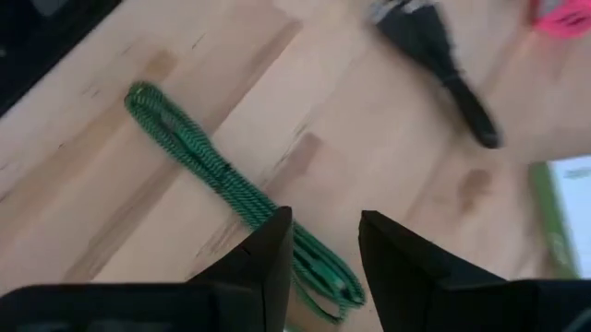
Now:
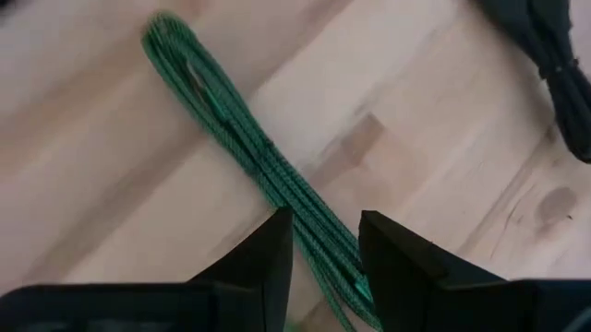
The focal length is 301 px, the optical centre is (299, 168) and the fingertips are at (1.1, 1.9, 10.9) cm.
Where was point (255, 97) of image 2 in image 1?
[216, 132]
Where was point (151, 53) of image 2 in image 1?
[133, 112]
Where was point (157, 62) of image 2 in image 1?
[138, 118]
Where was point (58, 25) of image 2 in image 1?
[59, 103]
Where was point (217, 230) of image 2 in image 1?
[198, 239]
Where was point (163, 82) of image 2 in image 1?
[144, 132]
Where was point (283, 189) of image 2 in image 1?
[245, 201]
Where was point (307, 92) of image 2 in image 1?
[256, 123]
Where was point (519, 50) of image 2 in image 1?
[423, 67]
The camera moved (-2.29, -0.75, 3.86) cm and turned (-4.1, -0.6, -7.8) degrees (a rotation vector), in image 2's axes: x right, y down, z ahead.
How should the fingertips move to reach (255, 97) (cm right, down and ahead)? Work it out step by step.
Same point in image 1: (216, 132)
Lens distortion: small
Without the rotation = (216, 132) rotated by (4.1, 0.6, 7.8) degrees = (226, 99)
Shift in x = 226 - 255 = -29 px
Pixels from centre = 226 - 299 = -73 px
Depth = (focal length · move right - pixels from centre · move ahead) / shift = (301 · (-2.29) - (-73) · 3.86) / (-29) = (-689.29 - (-281.78)) / (-29) = -407.51 / (-29) = 14.1 cm
Right of the camera = (x - centre x) · depth / focal length = (255 - 299) · 14.1 / 301 = -2.1 cm
Down from the camera = (y - centre y) · depth / focal length = (97 - 168) · 14.1 / 301 = -3.3 cm
Offset = (right, down, depth) - fingertips = (-2.1, -3.3, 14.1) - (1.1, 1.9, 10.9) = (-3.2, -5.2, 3.2) cm
Is that point where the fingertips would close? no
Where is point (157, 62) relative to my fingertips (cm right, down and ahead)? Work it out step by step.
Same point in image 1: (138, 118)
Lens distortion: small
Without the rotation = (138, 118) rotated by (4.1, 0.6, 7.8) degrees = (149, 74)
Shift in y = 74 - 62 = 12 px
Pixels from centre = 74 - 168 = -94 px
Depth = (focal length · move down - pixels from centre · move ahead) / shift = (301 · (-0.75) - (-94) · 3.86) / 12 = (-225.75 - (-362.84)) / 12 = 137.09 / 12 = 11.4 cm
Right of the camera = (x - centre x) · depth / focal length = (157 - 299) · 11.4 / 301 = -5.4 cm
Down from the camera = (y - centre y) · depth / focal length = (62 - 168) · 11.4 / 301 = -4.0 cm
Offset = (right, down, depth) - fingertips = (-5.4, -4.0, 11.4) - (1.1, 1.9, 10.9) = (-6.5, -5.9, 0.5) cm
Is that point where the fingertips would close? no
